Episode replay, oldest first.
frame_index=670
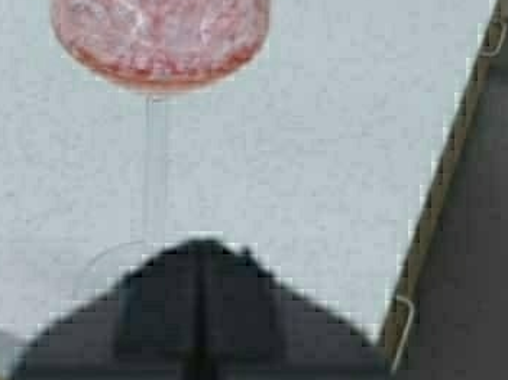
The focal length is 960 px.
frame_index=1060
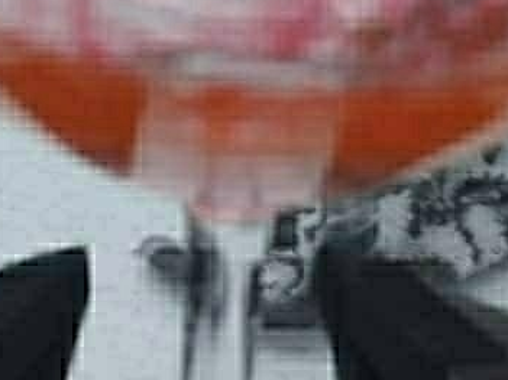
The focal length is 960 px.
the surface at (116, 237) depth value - 28 cm
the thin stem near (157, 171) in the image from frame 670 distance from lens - 40 cm
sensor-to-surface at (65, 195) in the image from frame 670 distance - 49 cm
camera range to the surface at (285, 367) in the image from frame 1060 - 23 cm
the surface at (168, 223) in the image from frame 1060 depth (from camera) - 29 cm
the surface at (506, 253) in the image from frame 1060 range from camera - 28 cm
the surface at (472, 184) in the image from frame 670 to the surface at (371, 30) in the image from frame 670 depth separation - 134 cm
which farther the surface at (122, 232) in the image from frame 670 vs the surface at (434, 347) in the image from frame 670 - The surface at (434, 347) in the image from frame 670
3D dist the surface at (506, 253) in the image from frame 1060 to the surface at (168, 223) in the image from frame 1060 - 10 cm
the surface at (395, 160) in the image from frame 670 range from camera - 53 cm
